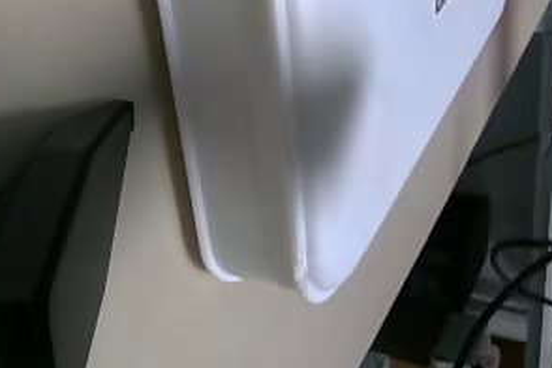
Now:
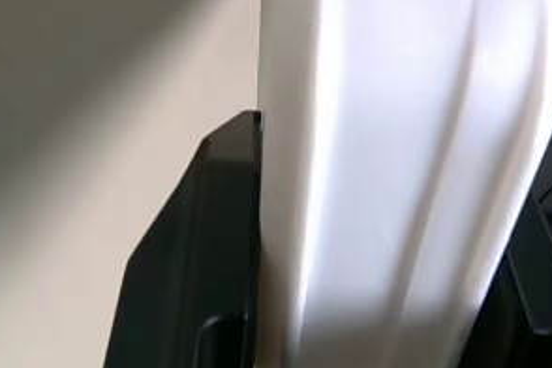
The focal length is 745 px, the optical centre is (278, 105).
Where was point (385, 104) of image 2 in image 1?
moved
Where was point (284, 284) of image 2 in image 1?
moved
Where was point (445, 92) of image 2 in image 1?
moved
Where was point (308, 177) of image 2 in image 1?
moved
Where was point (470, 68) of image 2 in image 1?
moved
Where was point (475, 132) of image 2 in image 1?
moved
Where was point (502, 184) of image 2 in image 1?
moved
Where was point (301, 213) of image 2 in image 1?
moved
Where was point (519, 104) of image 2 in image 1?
moved
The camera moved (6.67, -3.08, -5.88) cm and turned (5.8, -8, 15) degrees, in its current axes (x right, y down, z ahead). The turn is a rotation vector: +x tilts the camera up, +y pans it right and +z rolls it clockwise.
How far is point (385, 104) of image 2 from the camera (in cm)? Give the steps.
Same point in image 1: it moved, so can't triangulate
Depth by eye ≈ 6.8 cm
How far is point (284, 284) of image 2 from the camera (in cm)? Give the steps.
Same point in image 1: it moved, so can't triangulate
Depth by eye ≈ 8.3 cm
